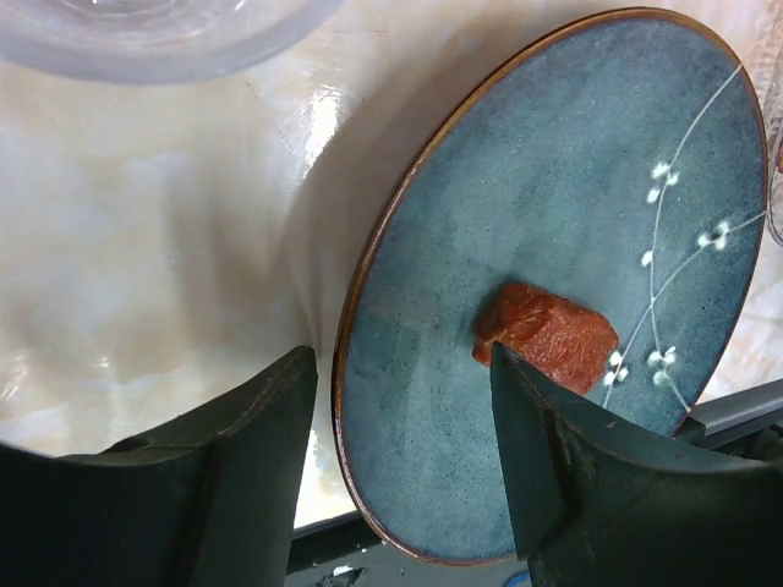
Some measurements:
(1) Does the extended centerline of the gripper come within 1.2 inches of the plate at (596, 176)? Answer yes or no.
Solution: no
(2) After a 1.1 inches push forward along its pointing axis, is the end effector still shy of the plate? Answer yes or no.
Solution: yes
